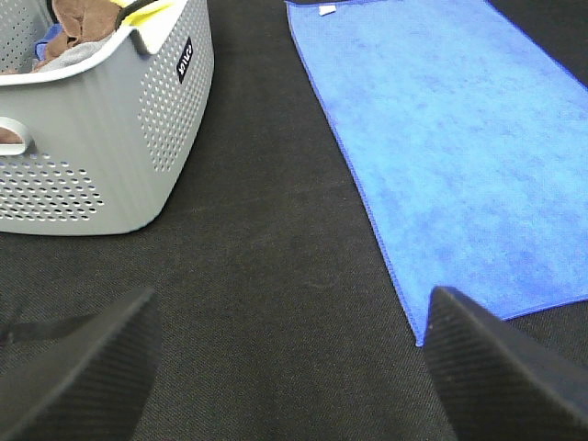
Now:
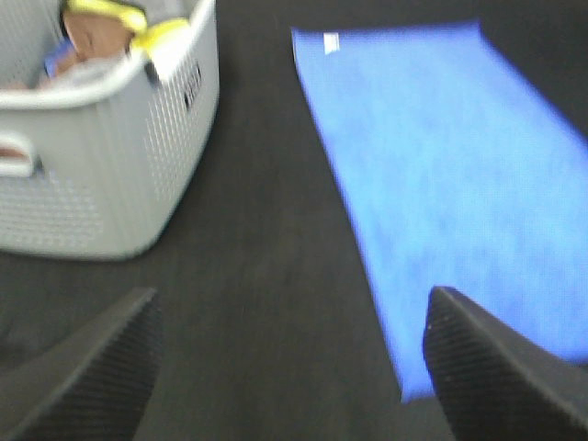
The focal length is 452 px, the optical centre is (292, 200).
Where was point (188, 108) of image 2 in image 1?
[182, 80]
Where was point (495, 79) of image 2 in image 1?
[498, 33]
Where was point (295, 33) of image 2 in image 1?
[289, 3]
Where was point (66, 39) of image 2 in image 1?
[56, 23]
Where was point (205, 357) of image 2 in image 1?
[215, 325]
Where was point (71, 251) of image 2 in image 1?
[74, 229]
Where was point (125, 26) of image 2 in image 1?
[113, 1]
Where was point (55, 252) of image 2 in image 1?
[58, 231]
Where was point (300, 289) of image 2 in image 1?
[307, 254]
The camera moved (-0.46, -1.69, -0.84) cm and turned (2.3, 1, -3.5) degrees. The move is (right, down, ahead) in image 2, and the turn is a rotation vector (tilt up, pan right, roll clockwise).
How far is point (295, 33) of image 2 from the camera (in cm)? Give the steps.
In image 1: (289, 3)
Lens distortion: small
Without the rotation = (289, 3) rotated by (-2.3, -1, 3.5) degrees = (293, 24)
Disparity in y = 24 - 33 = -9 px, too small to triangulate
Estimated depth ≈ 79.2 cm
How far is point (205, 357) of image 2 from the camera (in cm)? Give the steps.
In image 1: (215, 325)
Lens distortion: small
Without the rotation = (215, 325) rotated by (-2.3, -1, 3.5) degrees = (198, 340)
Disparity in y = 340 - 357 = -17 px
Pixels from centre = 340 - 200 = 140 px
Depth = (focal length * move down - pixels from centre * move ahead) / disparity = (452 * (-1.69) - 140 * (-0.84)) / (-17) = (-763.88 - (-117.6)) / (-17) = -646.28 / (-17) = 38.0 cm
